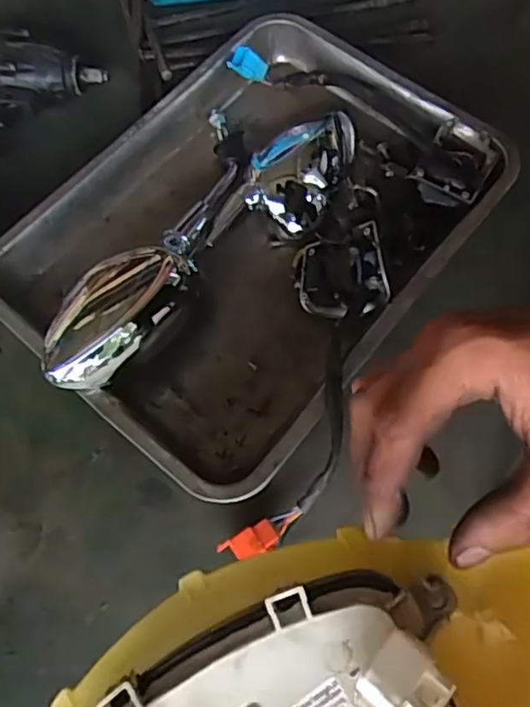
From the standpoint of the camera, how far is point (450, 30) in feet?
2.010

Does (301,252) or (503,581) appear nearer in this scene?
(503,581)

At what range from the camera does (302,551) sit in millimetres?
284

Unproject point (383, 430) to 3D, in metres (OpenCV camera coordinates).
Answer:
(0.046, 0.029, 0.245)

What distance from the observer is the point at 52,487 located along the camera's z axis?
19.22 inches

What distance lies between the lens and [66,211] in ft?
1.726

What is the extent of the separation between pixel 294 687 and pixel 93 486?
28.0 centimetres

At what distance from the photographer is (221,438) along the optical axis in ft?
1.596

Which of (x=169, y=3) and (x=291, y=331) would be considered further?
(x=169, y=3)

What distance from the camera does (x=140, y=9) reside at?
2.061 feet

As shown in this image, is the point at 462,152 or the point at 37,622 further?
the point at 462,152

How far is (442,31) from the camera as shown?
0.613 m

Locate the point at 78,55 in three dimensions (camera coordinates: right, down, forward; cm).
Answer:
(-17.9, -28.6, 58.6)

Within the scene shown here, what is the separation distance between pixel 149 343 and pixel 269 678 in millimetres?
314

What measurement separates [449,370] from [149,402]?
1.027 ft

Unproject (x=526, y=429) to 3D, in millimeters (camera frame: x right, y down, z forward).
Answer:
(102, 29, 245)

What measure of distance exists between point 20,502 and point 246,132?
0.381m

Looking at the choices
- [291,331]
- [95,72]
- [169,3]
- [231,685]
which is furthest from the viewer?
[169,3]

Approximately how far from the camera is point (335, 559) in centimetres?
28.0

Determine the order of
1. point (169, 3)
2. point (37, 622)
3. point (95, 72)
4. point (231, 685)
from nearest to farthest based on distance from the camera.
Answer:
point (231, 685) → point (37, 622) → point (95, 72) → point (169, 3)

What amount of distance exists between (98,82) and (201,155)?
0.130m

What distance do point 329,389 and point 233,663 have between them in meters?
0.225

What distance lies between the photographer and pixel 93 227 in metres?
0.553
